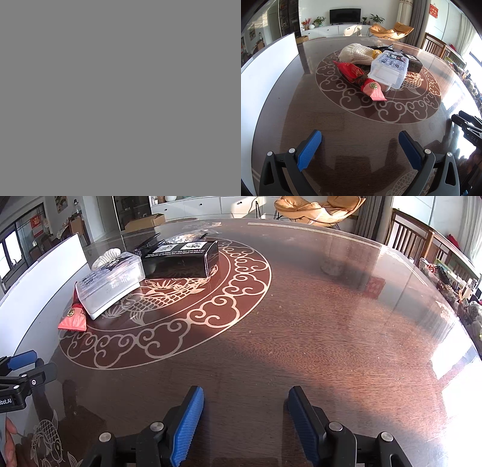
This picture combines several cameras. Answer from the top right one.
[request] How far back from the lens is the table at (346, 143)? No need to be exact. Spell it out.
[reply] eleven centimetres
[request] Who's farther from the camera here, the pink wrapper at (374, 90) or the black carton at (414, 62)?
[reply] the black carton
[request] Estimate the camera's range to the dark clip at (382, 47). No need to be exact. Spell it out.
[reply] twenty-one centimetres
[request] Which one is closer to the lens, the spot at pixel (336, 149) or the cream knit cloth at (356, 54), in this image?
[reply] the spot at pixel (336, 149)
